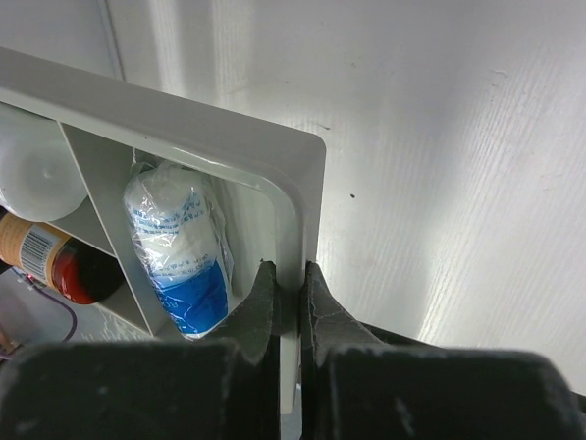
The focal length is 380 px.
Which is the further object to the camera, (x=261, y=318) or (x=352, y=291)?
(x=352, y=291)

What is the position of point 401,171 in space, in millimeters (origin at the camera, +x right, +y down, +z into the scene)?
(81, -36, 284)

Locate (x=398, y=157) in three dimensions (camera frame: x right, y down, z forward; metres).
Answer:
(0.077, -0.045, 0.279)

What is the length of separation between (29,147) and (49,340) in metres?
0.85

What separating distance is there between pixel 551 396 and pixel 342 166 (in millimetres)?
278

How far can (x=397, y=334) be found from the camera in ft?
1.27

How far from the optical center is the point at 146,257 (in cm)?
16.4

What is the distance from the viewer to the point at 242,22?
270 millimetres

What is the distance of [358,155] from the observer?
11.47 inches

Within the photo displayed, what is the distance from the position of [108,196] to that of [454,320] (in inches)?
12.13

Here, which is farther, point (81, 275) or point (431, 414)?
point (81, 275)

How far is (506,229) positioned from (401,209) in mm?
76

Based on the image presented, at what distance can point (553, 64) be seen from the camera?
21.1cm

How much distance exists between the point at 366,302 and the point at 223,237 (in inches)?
9.55

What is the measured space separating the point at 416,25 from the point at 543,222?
15.9 centimetres

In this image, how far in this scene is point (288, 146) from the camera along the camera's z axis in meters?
0.12

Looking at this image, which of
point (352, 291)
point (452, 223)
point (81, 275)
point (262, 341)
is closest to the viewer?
point (262, 341)

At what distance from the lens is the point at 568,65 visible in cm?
20.8

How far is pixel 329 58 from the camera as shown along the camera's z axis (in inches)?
10.23

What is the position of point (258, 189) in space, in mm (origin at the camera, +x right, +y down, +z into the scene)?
(-9, -8, 103)

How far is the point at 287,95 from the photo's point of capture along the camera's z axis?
0.29 m

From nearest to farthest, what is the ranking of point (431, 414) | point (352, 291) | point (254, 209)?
point (431, 414) → point (254, 209) → point (352, 291)

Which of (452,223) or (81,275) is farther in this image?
(452,223)
